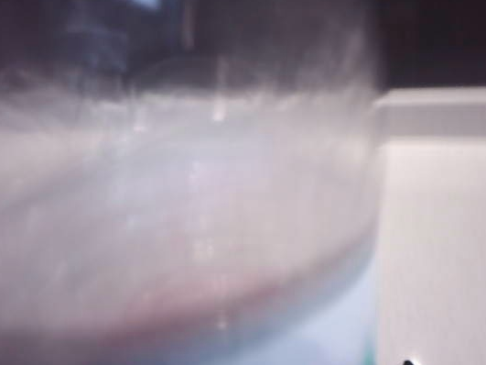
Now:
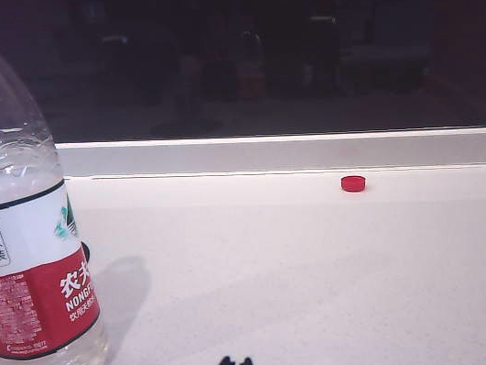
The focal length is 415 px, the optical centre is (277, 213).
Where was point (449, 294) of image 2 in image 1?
out of view
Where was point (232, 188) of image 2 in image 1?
[417, 169]
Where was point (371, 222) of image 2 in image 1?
out of view
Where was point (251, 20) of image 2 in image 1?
out of view
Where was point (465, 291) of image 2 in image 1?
out of view
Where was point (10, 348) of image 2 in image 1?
out of view
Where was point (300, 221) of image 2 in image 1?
out of view
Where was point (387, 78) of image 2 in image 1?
out of view
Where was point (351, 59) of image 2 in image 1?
out of view
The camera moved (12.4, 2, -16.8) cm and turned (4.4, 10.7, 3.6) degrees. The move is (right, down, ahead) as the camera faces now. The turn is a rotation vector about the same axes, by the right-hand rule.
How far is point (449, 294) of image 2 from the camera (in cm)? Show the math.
Match in image 1: out of view, so can't triangulate
Estimated depth ≈ 33.8 cm
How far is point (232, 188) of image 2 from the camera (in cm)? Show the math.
Match in image 1: (417, 169)
Lens distortion: small
Without the rotation = (417, 169) rotated by (-4.4, -10.7, -3.6) degrees = (333, 196)
Shift in x = 333 − 232 = 101 px
Pixels from centre = 333 − 277 = 56 px
Depth = (focal length × move right − pixels from centre × move ahead) ÷ shift = (415 × 12.4 − 56 × (-16.8)) ÷ 101 = (5146 − (-940.8)) ÷ 101 = 6086.8 ÷ 101 = 60.3 cm
